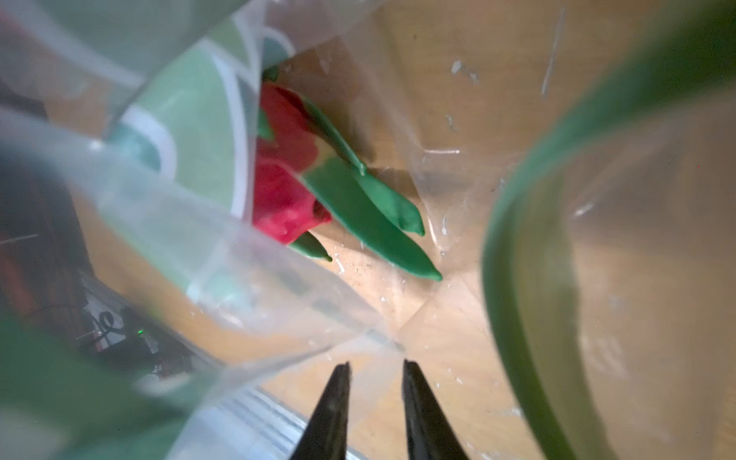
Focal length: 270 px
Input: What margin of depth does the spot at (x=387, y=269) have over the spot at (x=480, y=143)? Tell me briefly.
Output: That's about 0.048 meters.
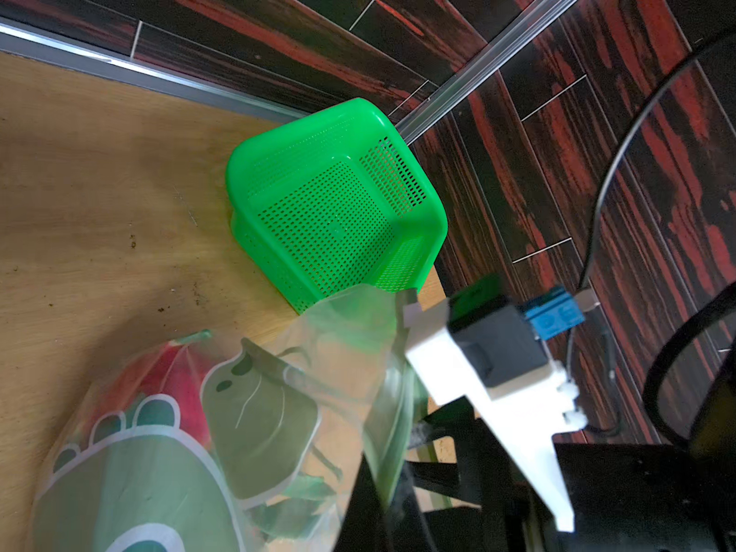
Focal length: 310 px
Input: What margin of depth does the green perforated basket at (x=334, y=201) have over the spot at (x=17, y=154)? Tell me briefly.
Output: That's about 0.245 meters.
